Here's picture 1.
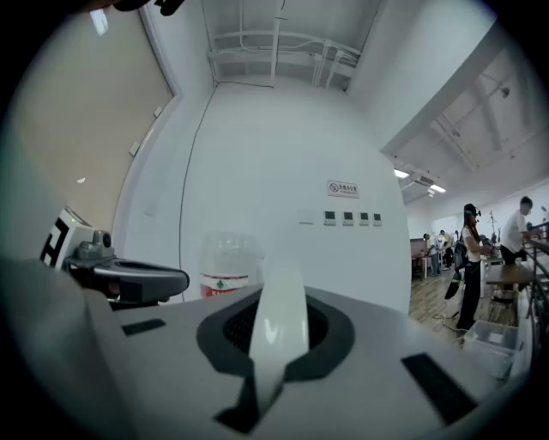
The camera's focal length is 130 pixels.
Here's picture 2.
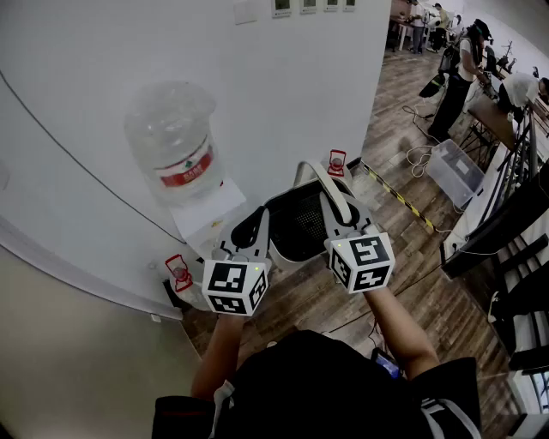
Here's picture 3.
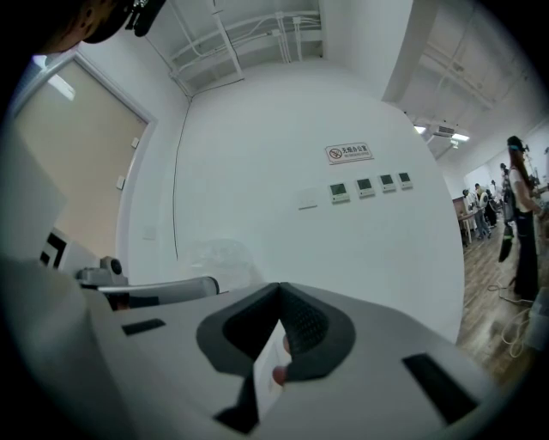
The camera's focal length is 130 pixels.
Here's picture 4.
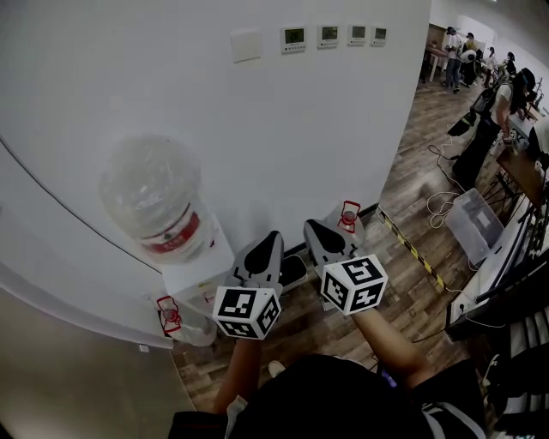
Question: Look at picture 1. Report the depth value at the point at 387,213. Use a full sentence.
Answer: As far as I can tell, the point at 387,213 is 824 mm from the camera.

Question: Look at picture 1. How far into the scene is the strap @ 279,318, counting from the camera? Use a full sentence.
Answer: The distance between the lens and the strap @ 279,318 is 56 mm.

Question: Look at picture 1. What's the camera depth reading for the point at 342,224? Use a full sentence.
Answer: The camera depth at the point at 342,224 is 774 mm.

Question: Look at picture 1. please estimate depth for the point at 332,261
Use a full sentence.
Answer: Seen from the camera, the point at 332,261 lies at a depth of 718 mm.

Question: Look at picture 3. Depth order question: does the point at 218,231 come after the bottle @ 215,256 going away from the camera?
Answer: yes

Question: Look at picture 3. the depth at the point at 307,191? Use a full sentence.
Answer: The point at 307,191 sits 576 mm from the camera.

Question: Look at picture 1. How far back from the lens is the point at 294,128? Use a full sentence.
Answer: Seen from the camera, the point at 294,128 lies at a depth of 925 mm.

